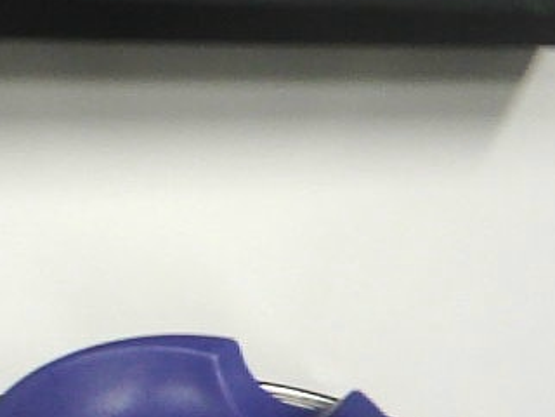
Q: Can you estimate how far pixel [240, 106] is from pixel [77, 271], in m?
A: Approx. 0.11 m.
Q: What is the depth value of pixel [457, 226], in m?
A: Approx. 0.49 m.
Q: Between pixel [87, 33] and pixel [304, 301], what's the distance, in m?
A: Approx. 0.21 m.
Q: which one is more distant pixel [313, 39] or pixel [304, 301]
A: Pixel [304, 301].
